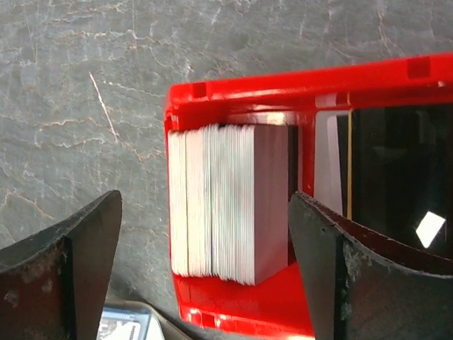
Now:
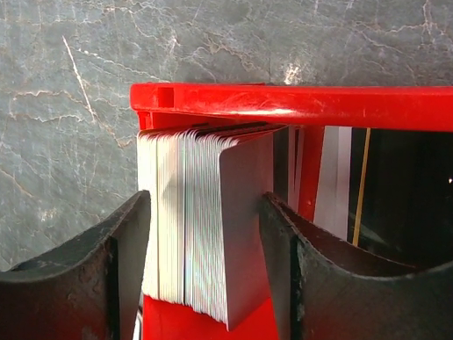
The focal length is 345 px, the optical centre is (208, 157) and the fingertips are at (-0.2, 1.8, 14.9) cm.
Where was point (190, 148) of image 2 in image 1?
[214, 138]
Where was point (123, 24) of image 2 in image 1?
[144, 58]
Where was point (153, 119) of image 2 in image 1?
[179, 122]
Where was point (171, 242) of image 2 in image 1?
[200, 224]
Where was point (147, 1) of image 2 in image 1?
[164, 38]
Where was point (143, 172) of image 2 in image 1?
[173, 165]
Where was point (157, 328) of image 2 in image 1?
[189, 297]
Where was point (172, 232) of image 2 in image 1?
[201, 217]
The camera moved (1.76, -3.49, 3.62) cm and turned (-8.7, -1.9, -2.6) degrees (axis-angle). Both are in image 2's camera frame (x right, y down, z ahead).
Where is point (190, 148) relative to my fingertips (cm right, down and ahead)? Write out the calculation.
In image 1: (214, 138)
Lens distortion: small
With the camera's turn undone = (214, 138) rotated by (8.7, 1.9, 2.6) degrees = (228, 85)
Parallax in y = 85 - 148 = -63 px
Pixels from centre = 85 - 157 = -72 px
Depth = (focal length * move down - pixels from centre * move ahead) / parallax = (345 * (-3.49) - (-72) * 3.62) / (-63) = (-1204.05 - (-260.64)) / (-63) = -943.41 / (-63) = 15.0 cm
Right of the camera = (x - centre x) * depth / focal length = (190 - 208) * 15.0 / 345 = -0.8 cm
Down from the camera = (y - centre y) * depth / focal length = (148 - 157) * 15.0 / 345 = -0.4 cm
Offset = (right, down, depth) - fingertips = (-0.8, -0.4, 15.0) - (-0.2, 1.8, 14.9) = (-0.6, -2.2, 0.1) cm
Between the fingers? no
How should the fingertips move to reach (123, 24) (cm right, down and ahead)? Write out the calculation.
In image 1: (144, 58)
Lens distortion: small
With the camera's turn undone = (144, 58) rotated by (8.7, 1.9, 2.6) degrees = (158, -4)
Parallax in x = 158 - 123 = 35 px
Pixels from centre = 158 - 208 = -50 px
Depth = (focal length * move right - pixels from centre * move ahead) / parallax = (345 * 1.76 - (-50) * 3.62) / 35 = (607.2 - (-181)) / 35 = 788.2 / 35 = 22.5 cm
Right of the camera = (x - centre x) * depth / focal length = (123 - 208) * 22.5 / 345 = -5.5 cm
Down from the camera = (y - centre y) * depth / focal length = (24 - 157) * 22.5 / 345 = -8.7 cm
Offset = (right, down, depth) - fingertips = (-5.5, -8.7, 22.5) - (-0.2, 1.8, 14.9) = (-5.3, -10.5, 7.6) cm
Between the fingers? no
